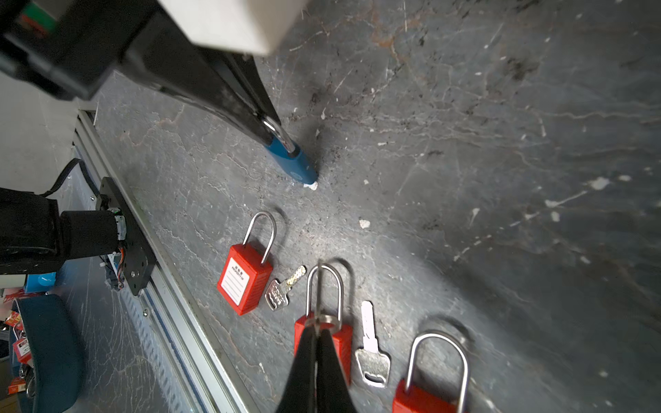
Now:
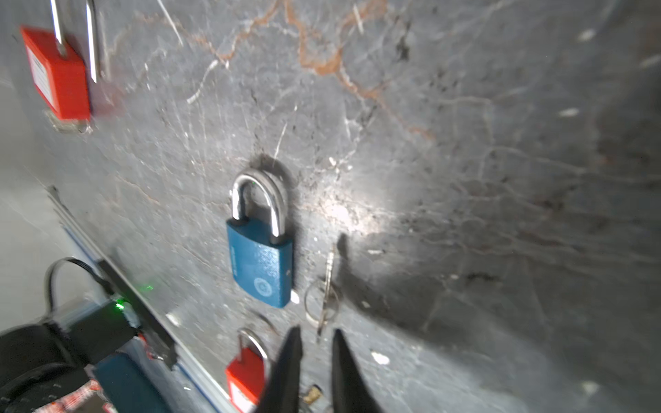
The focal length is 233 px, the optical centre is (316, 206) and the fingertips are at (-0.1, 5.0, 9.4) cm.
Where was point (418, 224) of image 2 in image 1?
[410, 125]
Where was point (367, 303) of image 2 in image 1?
[367, 180]
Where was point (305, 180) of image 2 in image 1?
[353, 101]
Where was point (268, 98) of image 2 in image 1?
[346, 54]
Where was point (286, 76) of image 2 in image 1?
[362, 45]
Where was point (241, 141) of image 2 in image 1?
[319, 76]
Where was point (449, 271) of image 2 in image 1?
[420, 151]
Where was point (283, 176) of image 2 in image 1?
[338, 98]
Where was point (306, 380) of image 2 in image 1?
[295, 264]
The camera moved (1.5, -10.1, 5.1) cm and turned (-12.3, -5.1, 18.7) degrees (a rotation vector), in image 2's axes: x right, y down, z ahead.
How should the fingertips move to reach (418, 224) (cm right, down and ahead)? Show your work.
Same point in image 1: (410, 125)
Lens distortion: small
Corrected for the turn = (410, 125) rotated by (12.3, 5.1, -18.7) degrees = (403, 24)
Parallax in y = 24 - 224 = -200 px
Pixels from centre = 24 - 206 = -182 px
Depth = (focal length * move down - pixels from centre * move ahead) / parallax = (233 * (-10.1) - (-182) * 5.1) / (-200) = (-2353.3 - (-928.2)) / (-200) = -1425.1 / (-200) = 7.1 cm
Right of the camera = (x - centre x) * depth / focal length = (418 - 316) * 7.1 / 233 = 3.1 cm
Down from the camera = (y - centre y) * depth / focal length = (224 - 206) * 7.1 / 233 = 0.5 cm
Offset = (right, down, depth) - fingertips = (3.1, 0.5, 7.1) - (-0.1, 5.0, 9.4) = (3.2, -4.5, -2.3) cm
If I closed now, would that point be between the fingertips? no
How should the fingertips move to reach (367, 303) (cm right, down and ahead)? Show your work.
Same point in image 1: (367, 180)
Lens distortion: small
Corrected for the turn = (367, 180) rotated by (12.3, 5.1, -18.7) degrees = (372, 107)
Parallax in y = 107 - 303 = -196 px
Pixels from centre = 107 - 206 = -99 px
Depth = (focal length * move down - pixels from centre * move ahead) / parallax = (233 * (-10.1) - (-99) * 5.1) / (-196) = (-2353.3 - (-504.9)) / (-196) = -1848.4 / (-196) = 9.4 cm
Right of the camera ≈ 2.1 cm
Down from the camera ≈ 3.7 cm
Offset = (right, down, depth) - fingertips = (2.1, 3.7, 9.4) - (-0.1, 5.0, 9.4) = (2.2, -1.3, 0.0) cm
If I closed now, would that point be between the fingertips? maybe
